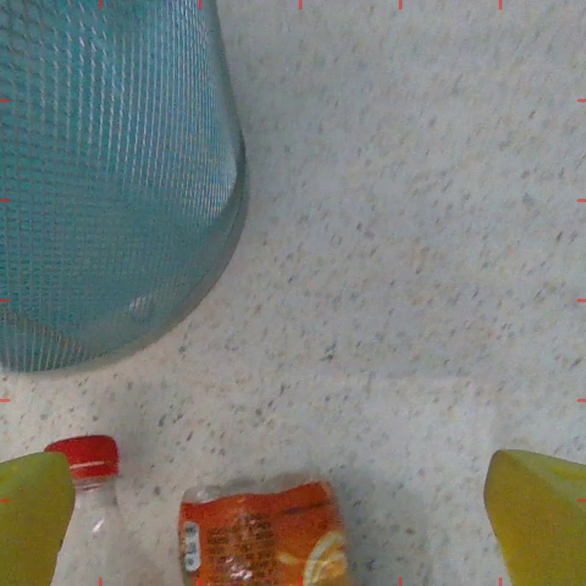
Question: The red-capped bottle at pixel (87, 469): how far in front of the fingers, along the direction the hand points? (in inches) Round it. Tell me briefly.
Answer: Something like 3 inches.

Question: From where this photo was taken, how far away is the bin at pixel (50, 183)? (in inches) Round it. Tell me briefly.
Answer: Estimated at 5 inches.

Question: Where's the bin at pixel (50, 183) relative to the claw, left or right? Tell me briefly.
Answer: Should be left.

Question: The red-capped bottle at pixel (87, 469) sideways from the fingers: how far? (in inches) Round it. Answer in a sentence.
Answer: I'd say 3 inches to the left.

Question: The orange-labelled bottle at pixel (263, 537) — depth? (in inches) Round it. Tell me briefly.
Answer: Roughly 6 inches.

